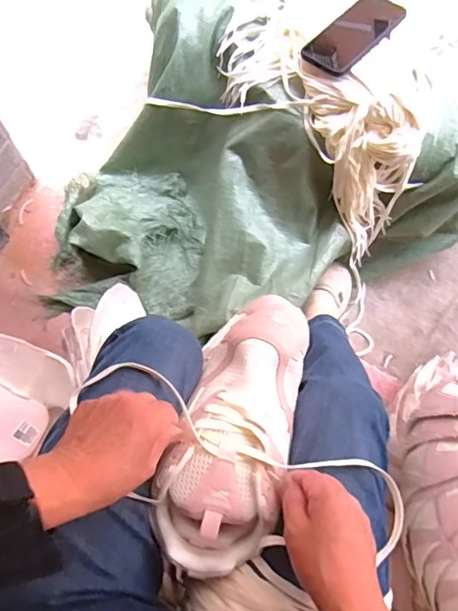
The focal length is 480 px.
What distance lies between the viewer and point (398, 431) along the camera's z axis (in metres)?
0.757

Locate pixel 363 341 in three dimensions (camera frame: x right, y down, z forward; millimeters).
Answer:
(262, 70, 947)

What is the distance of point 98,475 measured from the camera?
34.1 cm

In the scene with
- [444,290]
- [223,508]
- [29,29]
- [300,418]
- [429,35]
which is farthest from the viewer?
[29,29]

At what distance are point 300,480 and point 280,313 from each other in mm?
182

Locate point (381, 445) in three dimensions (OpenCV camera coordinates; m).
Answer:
(0.148, 0.136, 0.472)

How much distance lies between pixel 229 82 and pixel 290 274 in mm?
346

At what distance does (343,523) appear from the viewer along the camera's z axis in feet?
1.185

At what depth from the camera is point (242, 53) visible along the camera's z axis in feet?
2.643

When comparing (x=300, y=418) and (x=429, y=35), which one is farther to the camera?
(x=429, y=35)

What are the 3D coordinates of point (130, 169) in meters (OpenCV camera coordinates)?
(-0.197, -0.271, 0.968)

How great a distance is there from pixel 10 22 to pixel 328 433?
4.992ft

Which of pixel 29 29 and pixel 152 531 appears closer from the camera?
pixel 152 531

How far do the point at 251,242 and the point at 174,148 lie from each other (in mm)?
262

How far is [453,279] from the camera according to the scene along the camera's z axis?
1.015 m

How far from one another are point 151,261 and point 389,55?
1.741ft

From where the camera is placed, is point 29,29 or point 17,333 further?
point 29,29

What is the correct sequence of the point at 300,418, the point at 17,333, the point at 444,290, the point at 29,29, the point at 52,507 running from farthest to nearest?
the point at 29,29
the point at 444,290
the point at 17,333
the point at 300,418
the point at 52,507

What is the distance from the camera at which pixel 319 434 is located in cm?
46.3

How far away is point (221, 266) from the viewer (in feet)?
2.803

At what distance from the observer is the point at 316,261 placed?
2.706 ft

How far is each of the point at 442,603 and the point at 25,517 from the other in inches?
21.52

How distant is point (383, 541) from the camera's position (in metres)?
0.440
